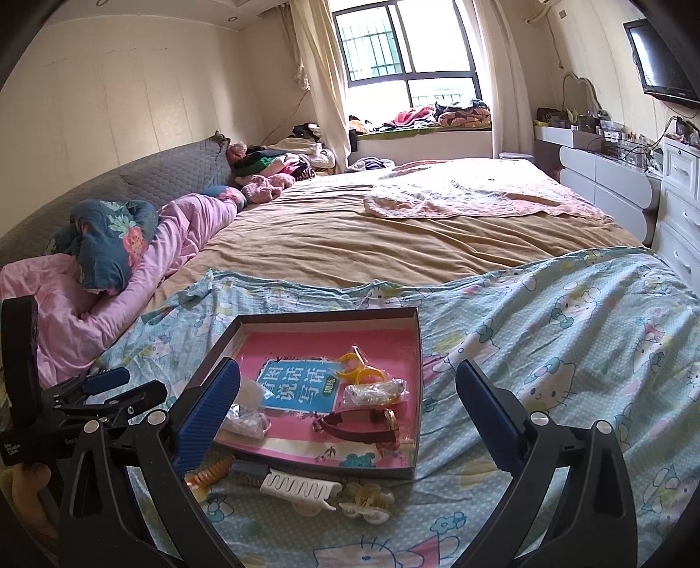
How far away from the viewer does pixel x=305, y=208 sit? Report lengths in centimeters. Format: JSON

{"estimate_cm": 112.5}

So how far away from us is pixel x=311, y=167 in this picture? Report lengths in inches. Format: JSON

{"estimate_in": 86.2}

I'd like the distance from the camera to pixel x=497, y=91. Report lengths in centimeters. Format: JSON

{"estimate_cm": 171.2}

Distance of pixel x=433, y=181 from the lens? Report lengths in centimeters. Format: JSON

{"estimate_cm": 104.6}

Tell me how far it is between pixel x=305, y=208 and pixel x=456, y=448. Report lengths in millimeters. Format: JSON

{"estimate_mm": 1083}

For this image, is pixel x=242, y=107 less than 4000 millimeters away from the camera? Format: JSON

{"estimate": true}

